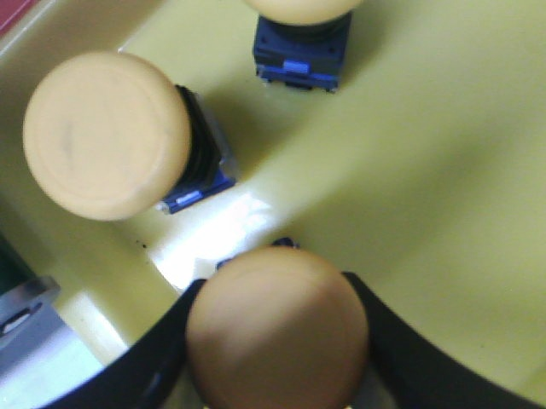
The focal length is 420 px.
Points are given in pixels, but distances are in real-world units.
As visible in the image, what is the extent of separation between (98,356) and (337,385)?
0.10 meters

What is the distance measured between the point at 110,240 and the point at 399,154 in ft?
0.39

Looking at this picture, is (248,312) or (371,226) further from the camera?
(371,226)

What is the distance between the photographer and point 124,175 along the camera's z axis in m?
0.09

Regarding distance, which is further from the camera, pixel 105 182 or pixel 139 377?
pixel 105 182

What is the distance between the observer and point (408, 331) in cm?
8.4

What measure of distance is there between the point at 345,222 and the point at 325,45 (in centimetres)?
7.0

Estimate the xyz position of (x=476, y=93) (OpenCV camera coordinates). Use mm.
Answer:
(80, -39, 164)

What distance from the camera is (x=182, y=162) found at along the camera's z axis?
0.318 ft

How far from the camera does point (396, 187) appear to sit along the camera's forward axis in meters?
0.17

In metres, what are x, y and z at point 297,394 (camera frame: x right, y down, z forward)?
(0.005, 0.038, 0.081)

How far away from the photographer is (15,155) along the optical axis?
15.7 centimetres

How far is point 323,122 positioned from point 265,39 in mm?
48

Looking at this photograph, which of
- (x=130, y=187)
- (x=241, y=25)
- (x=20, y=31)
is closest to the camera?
(x=130, y=187)

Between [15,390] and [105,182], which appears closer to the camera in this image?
[105,182]

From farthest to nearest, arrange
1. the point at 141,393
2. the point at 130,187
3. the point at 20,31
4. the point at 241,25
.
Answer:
the point at 241,25 → the point at 20,31 → the point at 130,187 → the point at 141,393

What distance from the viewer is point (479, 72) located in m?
0.16

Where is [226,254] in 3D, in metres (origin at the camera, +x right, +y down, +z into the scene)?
(-0.018, 0.024, 0.172)

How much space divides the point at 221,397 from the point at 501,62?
0.512ft

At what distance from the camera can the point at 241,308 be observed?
8.5cm

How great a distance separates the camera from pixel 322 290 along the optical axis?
85 millimetres

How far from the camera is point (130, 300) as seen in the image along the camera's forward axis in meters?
0.15

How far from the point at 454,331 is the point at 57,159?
0.15 metres
